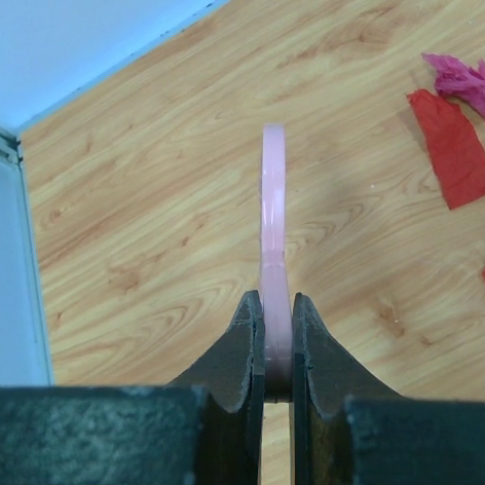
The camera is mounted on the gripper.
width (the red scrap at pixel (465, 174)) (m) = 0.04
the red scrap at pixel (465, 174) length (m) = 0.10
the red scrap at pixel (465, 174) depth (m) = 0.36
